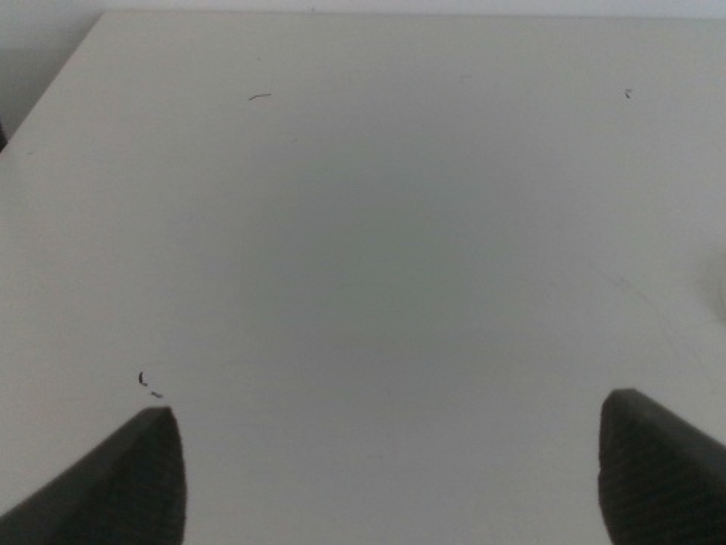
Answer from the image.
(1) Depth to point x=673, y=199, please.
(A) 75 cm (B) 38 cm
Solution: (B)
(2) Work out whether point x=698, y=76 or point x=145, y=332 is the more distant one.
(A) point x=698, y=76 (B) point x=145, y=332
Solution: (A)
(3) Looking at this photo, what's the depth of point x=195, y=96?
(A) 24 cm (B) 12 cm (C) 94 cm (D) 47 cm
Solution: (D)
